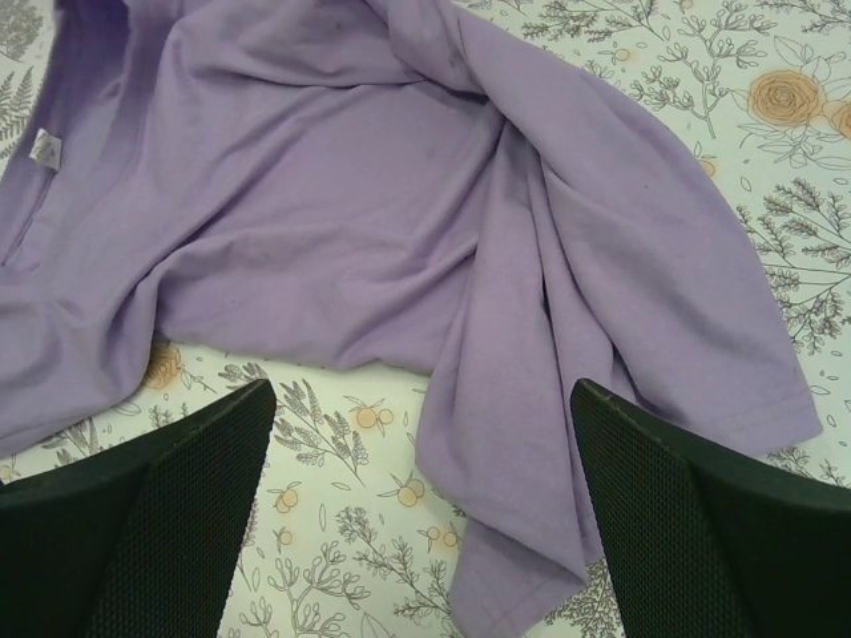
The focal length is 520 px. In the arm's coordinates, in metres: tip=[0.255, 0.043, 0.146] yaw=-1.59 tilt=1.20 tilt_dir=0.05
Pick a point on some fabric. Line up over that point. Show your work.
Fabric: at (326, 182)
Spot straight below the gripper: (461, 436)
Offset right in the picture ≈ -0.088 m
Offset up in the picture ≈ 0.165 m
Picture right, in the arm's axes = (cos(yaw), sin(yaw)) = (cos(-1.59), sin(-1.59)) = (-0.019, -1.000)
Picture up, in the arm's axes = (-sin(yaw), cos(yaw)) = (1.000, -0.019)
Move = offset right × picture right + offset up × picture up = -0.088 × (-0.019, -1.000) + 0.165 × (1.000, -0.019) = (0.167, 0.085) m
Target = tip + move = (0.255, 0.043) + (0.167, 0.085) = (0.422, 0.128) m
Distance to move = √(0.167² + 0.085²) = 0.187 m
Lined up before moving (within 0.02 m)? 0.187 ≥ 0.02, so no
